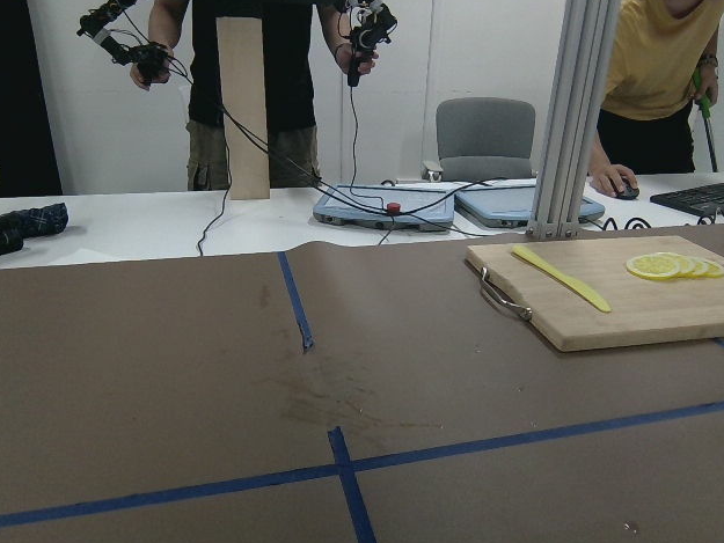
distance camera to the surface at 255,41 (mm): 1166
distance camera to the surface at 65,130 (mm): 2302
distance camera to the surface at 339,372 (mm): 472
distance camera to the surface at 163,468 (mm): 364
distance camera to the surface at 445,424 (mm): 412
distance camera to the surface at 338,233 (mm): 1092
